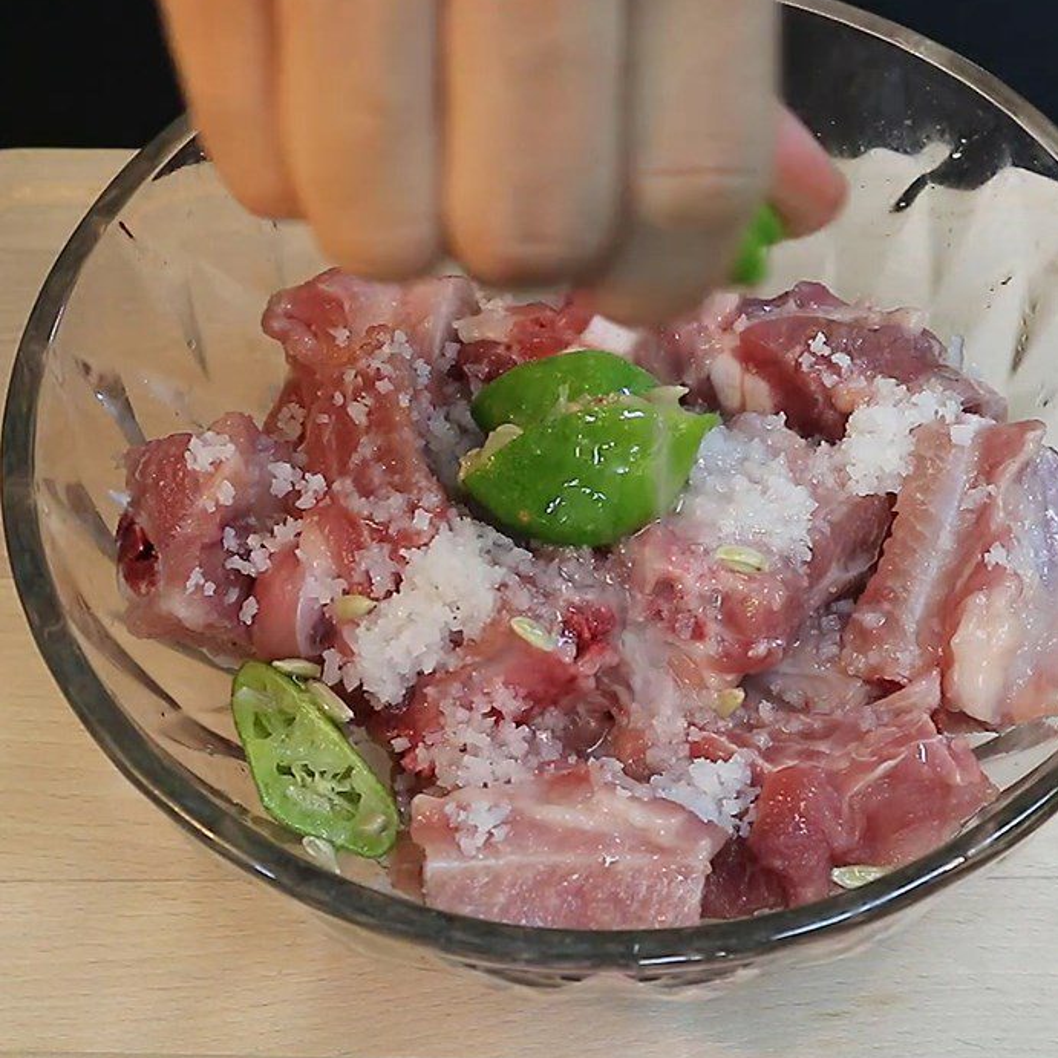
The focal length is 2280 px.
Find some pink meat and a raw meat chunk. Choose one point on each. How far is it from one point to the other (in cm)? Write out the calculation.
Pink meat: at (815, 359), depth ≈ 41.2 cm
Raw meat chunk: at (564, 853), depth ≈ 35.9 cm
Offset in the image plane ≈ 9.3 cm
Depth offset = 41.2 − 35.9 = 5.3 cm
Straight-line distance = √(offset in the image plane² + depth offset²) = √(9.3² + 5.3²) = 10.7 cm
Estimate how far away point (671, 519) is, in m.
0.39
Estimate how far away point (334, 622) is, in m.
0.39
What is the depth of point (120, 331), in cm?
41.1
